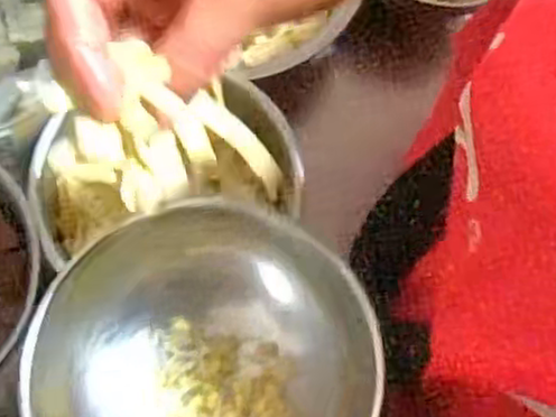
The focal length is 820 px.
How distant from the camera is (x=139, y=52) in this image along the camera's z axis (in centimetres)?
26.7

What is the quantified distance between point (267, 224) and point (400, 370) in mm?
96

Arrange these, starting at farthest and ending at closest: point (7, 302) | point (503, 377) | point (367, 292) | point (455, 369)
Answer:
point (7, 302) → point (367, 292) → point (455, 369) → point (503, 377)

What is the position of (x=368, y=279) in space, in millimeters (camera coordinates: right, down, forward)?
(41, 32, 377)

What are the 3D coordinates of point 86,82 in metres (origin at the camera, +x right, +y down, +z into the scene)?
(-0.063, -0.042, 0.266)

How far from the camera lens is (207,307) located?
0.407 metres

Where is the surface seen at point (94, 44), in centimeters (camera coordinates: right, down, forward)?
(-6.0, -5.4, 26.5)

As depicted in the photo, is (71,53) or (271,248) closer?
(71,53)

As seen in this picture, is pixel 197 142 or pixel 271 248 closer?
pixel 197 142

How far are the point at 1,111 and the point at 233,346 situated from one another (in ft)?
0.798

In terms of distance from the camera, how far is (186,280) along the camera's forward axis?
407mm

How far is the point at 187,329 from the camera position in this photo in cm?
42.6

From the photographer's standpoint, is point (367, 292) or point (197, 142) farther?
point (367, 292)

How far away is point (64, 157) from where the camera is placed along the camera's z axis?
26.5 cm

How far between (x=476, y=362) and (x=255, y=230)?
160mm

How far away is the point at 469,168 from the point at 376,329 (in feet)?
0.307

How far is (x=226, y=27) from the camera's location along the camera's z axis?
0.270 m

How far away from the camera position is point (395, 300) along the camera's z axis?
37.4cm

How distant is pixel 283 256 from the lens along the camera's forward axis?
40.1cm

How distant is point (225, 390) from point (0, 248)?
0.193 m

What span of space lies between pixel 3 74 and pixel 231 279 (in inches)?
9.47

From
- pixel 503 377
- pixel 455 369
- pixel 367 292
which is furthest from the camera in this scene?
pixel 367 292

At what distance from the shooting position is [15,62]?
53.3cm
